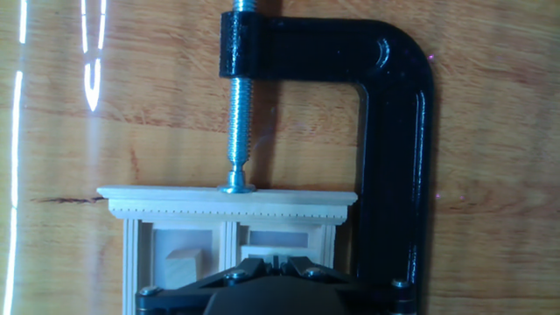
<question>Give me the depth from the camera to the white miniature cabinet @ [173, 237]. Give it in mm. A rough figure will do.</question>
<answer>about 267 mm</answer>
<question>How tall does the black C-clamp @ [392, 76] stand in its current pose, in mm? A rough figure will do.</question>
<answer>about 29 mm</answer>
